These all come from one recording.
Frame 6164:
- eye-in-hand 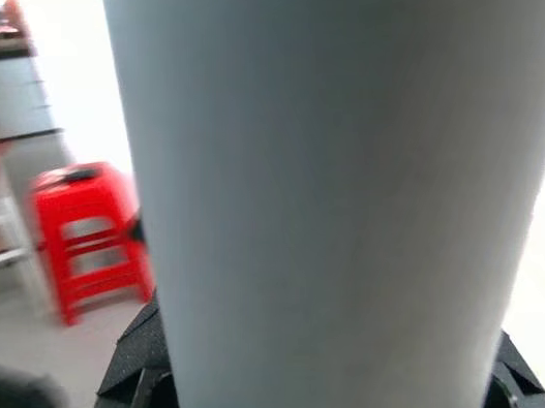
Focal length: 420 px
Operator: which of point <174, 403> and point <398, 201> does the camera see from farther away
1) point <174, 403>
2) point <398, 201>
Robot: 1) point <174, 403>
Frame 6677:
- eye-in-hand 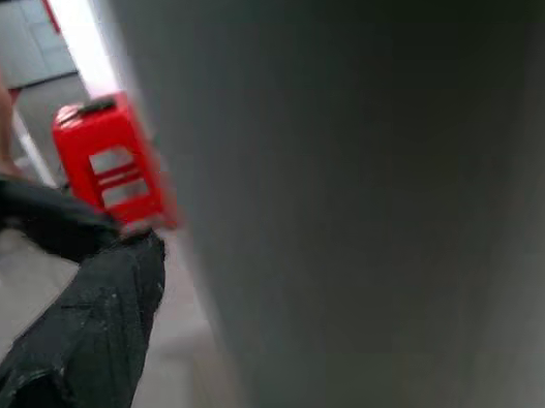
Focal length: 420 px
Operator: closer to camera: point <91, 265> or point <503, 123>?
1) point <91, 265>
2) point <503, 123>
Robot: 2) point <503, 123>
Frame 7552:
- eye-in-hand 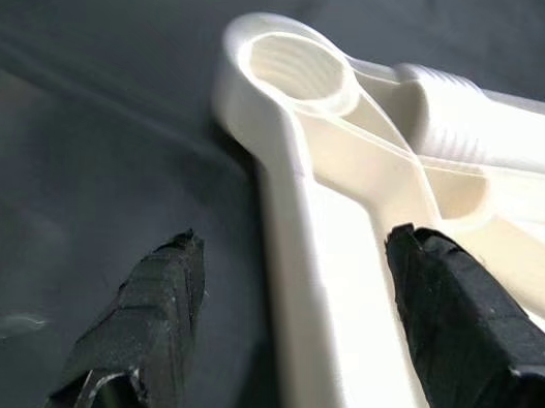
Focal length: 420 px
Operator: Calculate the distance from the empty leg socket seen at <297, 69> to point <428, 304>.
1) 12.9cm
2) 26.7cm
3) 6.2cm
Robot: 1) 12.9cm
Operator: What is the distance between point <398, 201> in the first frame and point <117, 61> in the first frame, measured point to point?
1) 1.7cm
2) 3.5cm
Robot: 2) 3.5cm
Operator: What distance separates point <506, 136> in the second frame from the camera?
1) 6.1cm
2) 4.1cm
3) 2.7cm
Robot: 2) 4.1cm
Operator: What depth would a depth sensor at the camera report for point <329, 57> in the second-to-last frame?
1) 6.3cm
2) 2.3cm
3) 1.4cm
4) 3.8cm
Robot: 4) 3.8cm
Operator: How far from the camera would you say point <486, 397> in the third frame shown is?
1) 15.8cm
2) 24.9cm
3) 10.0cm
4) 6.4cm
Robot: 4) 6.4cm
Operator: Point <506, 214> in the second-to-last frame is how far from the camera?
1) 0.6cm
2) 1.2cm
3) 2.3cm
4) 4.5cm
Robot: 4) 4.5cm
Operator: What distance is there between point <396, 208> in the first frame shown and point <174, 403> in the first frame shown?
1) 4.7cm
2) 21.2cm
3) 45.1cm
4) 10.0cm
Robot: 1) 4.7cm
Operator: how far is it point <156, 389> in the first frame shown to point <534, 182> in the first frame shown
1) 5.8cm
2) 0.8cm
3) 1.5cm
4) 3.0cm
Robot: 1) 5.8cm
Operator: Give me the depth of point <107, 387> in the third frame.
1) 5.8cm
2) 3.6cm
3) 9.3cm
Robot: 1) 5.8cm
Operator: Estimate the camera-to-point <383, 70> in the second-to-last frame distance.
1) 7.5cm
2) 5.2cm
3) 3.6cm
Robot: 3) 3.6cm
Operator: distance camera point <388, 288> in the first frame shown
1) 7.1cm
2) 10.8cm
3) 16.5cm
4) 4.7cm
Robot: 4) 4.7cm
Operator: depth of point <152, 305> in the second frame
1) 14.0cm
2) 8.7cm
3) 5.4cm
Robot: 2) 8.7cm
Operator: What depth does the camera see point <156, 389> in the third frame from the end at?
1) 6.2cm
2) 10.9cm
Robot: 1) 6.2cm
